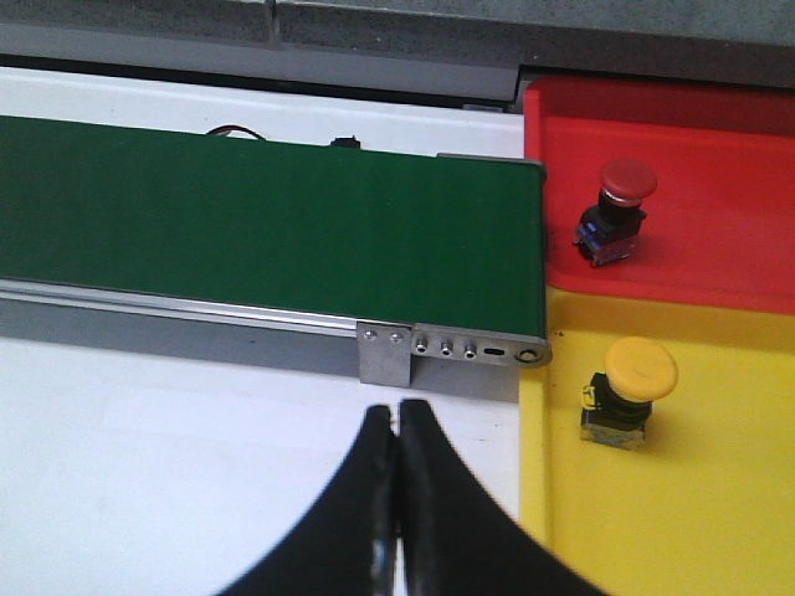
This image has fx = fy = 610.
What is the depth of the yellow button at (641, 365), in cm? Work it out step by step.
Actual span ≈ 3.5 cm
Endpoints: (641, 338), (641, 401)
Apparent span = 401 - 338 = 63 px
Depth = focal length * actual span / apparent span = 610 * 3.5 / 63 = 33.9 cm
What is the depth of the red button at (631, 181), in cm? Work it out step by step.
Actual span ≈ 3.5 cm
Endpoints: (601, 181), (656, 181)
Apparent span = 656 - 601 = 55 px
Depth = focal length * actual span / apparent span = 610 * 3.5 / 55 = 38.8 cm
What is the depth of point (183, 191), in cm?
41.9
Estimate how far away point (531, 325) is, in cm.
35.2
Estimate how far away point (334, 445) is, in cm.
38.0
